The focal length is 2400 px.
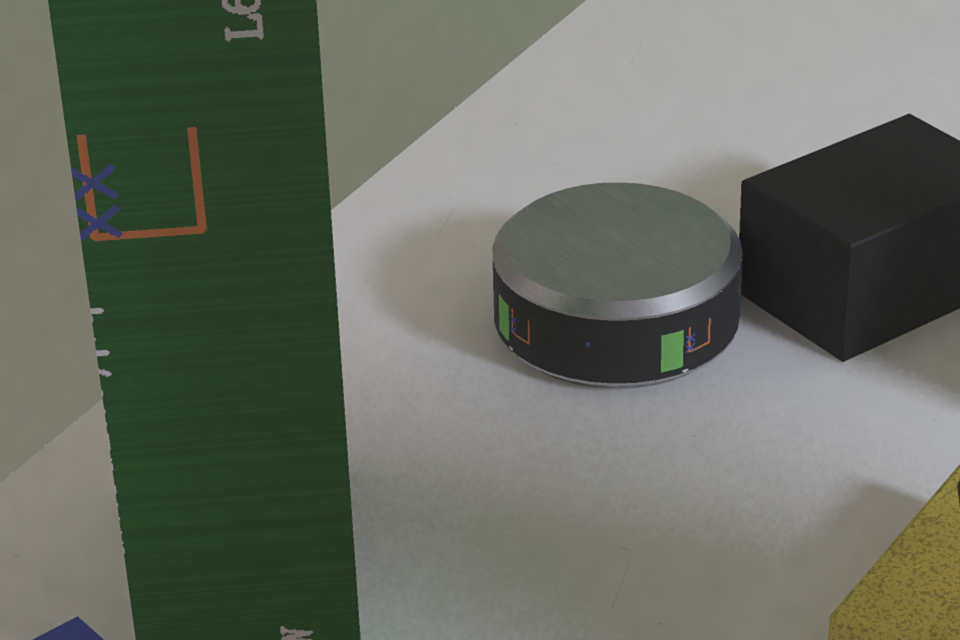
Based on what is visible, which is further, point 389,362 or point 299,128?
point 389,362

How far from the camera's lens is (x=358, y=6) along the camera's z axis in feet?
10.239

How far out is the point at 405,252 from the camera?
87.7cm

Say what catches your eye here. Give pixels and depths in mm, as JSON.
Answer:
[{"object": "box", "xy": [857, 237], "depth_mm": 788}]

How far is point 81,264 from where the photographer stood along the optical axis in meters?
2.607

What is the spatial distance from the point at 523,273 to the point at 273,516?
277 mm

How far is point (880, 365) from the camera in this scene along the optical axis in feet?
2.653

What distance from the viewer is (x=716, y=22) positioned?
1.026 meters

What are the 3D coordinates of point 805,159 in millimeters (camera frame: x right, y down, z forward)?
(113, -56, 832)

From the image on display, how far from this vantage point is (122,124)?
0.476 m

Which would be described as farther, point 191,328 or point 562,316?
point 562,316

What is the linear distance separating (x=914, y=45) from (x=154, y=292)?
0.574 m

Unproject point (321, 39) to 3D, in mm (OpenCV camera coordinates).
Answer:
(-201, -356, 3044)

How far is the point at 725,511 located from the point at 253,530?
0.245 meters

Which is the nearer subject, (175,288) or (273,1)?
(273,1)

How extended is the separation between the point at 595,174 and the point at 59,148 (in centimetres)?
198.4

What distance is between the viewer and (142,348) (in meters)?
0.506

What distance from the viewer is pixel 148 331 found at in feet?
1.652
